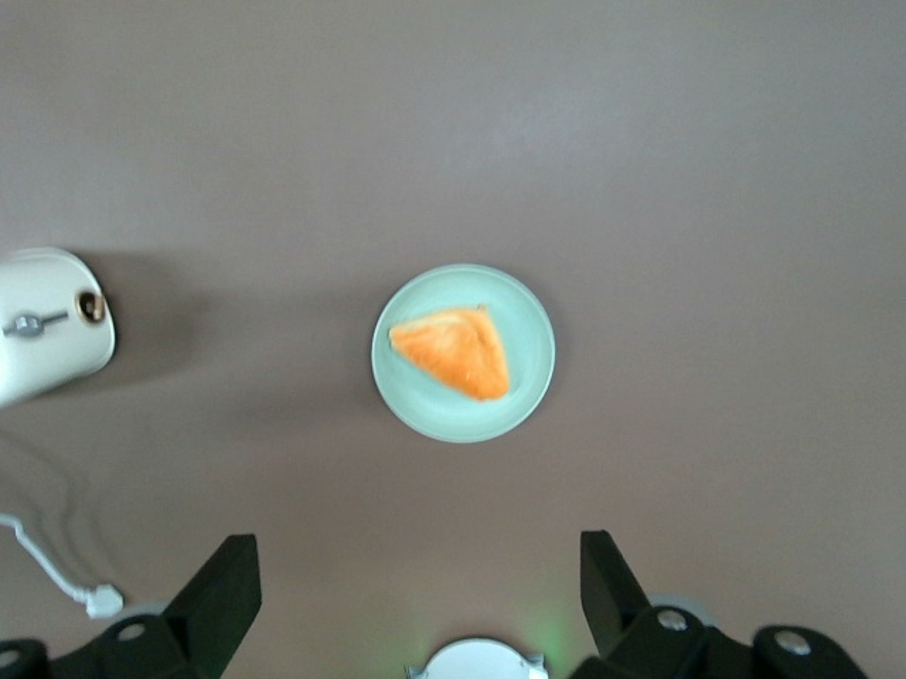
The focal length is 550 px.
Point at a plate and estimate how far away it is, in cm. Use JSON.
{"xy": [429, 406], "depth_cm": 62.1}
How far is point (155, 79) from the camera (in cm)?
54.7
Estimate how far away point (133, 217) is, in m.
0.581
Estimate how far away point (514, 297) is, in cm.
59.7
